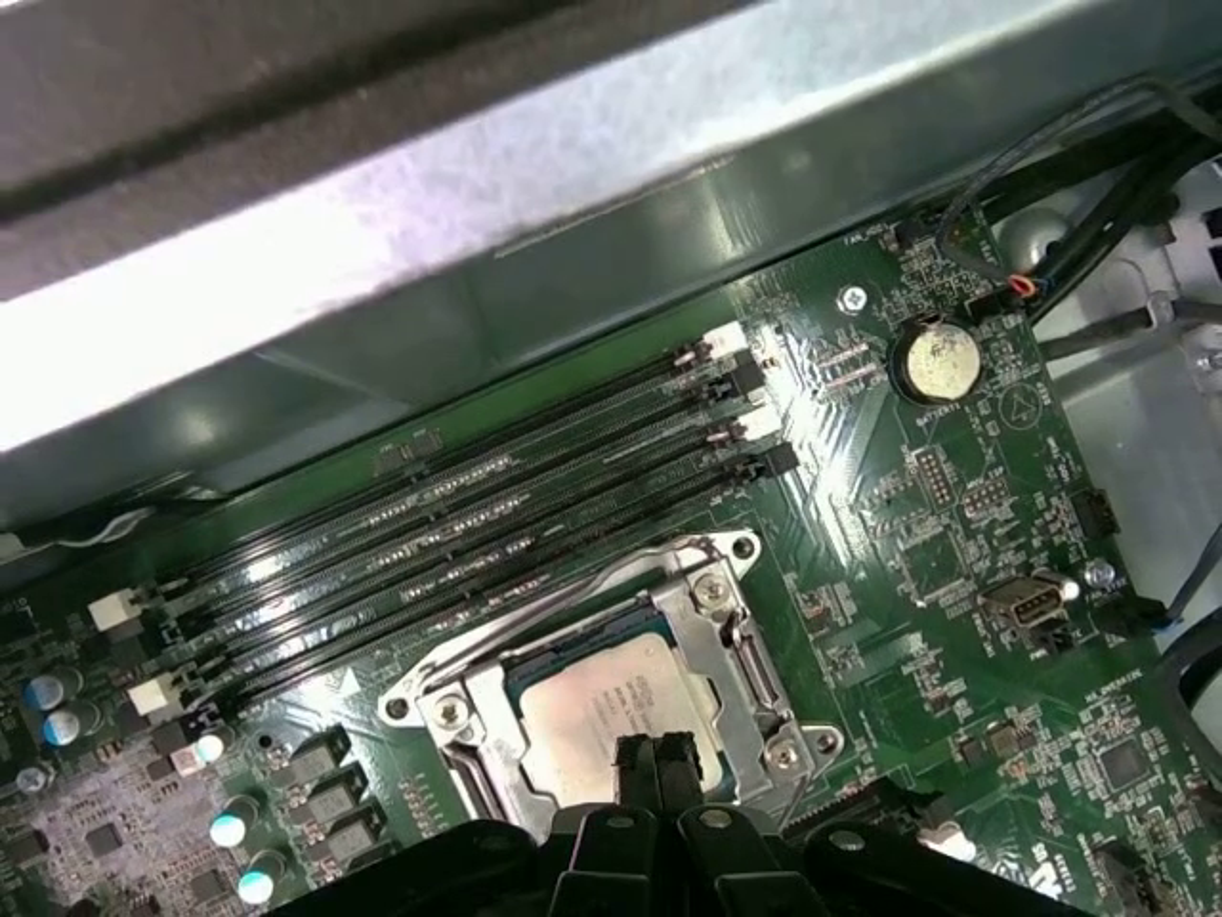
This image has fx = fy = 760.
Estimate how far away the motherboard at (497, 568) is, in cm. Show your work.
Actual size ≈ 27.2 cm
Endpoints: (65, 569), (1123, 567)
Apparent size = √((1123 − 65)² + (569 − 567)²) = 1058 px
Distance from the camera = focal length × actual size / apparent size = 760 × 27.2 / 1058 = 19.5 cm
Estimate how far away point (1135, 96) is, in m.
0.189
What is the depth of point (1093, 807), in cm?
20.7
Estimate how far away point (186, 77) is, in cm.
3.6
